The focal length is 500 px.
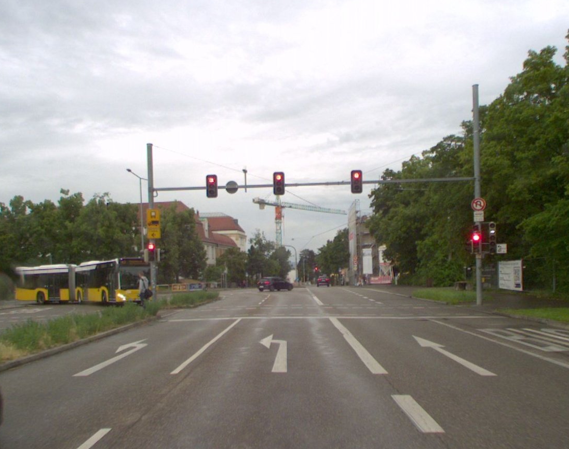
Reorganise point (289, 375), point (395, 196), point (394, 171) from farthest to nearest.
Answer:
point (394, 171)
point (395, 196)
point (289, 375)

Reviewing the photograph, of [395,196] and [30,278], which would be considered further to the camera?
[395,196]

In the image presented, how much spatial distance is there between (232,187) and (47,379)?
651 inches

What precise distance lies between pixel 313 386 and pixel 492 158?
20994mm

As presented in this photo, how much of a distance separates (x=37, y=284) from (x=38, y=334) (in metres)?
32.8

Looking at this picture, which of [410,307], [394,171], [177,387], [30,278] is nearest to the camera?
[177,387]

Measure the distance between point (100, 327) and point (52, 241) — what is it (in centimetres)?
6020

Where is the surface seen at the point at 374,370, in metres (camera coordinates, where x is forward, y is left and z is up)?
(7.88, -1.41, -2.30)

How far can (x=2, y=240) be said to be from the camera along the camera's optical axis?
212 ft

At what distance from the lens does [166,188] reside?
2369 centimetres

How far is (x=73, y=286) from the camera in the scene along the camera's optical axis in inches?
1469

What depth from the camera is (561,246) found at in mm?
20780

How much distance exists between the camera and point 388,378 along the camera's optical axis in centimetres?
723

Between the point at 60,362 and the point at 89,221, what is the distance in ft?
201

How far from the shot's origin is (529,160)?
28033mm

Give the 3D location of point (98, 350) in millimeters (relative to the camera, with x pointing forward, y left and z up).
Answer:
(10777, 4124, -2757)

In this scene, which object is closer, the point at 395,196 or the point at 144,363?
the point at 144,363

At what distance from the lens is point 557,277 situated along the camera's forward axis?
25227 mm

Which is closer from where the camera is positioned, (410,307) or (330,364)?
(330,364)

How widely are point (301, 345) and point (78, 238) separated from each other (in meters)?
64.6

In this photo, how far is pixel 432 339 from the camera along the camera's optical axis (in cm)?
1150

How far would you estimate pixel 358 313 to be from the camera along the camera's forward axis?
19.2 metres

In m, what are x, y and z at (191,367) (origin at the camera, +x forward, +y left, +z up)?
(8.08, 1.55, -2.34)
